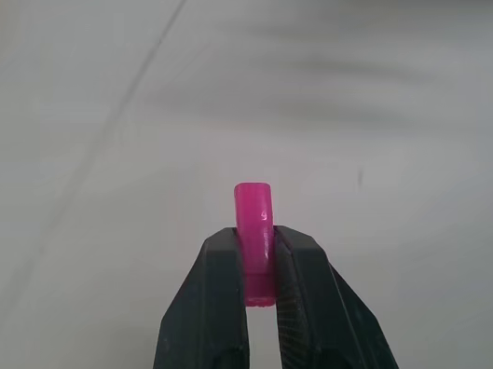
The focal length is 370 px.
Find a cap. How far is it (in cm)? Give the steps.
Position in the image: (253, 226)
Edge pixels: (252, 183), (259, 307)
Apparent size = sqrt((259 - 252)^2 + (307 - 183)^2) = 124 px
Physical size ≈ 3.1 cm
Distance from the camera = focal length * physical size / apparent size = 370 * 3.1 / 124 = 9.2 cm
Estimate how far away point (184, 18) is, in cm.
27.0
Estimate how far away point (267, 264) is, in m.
0.089
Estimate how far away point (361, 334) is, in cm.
6.3
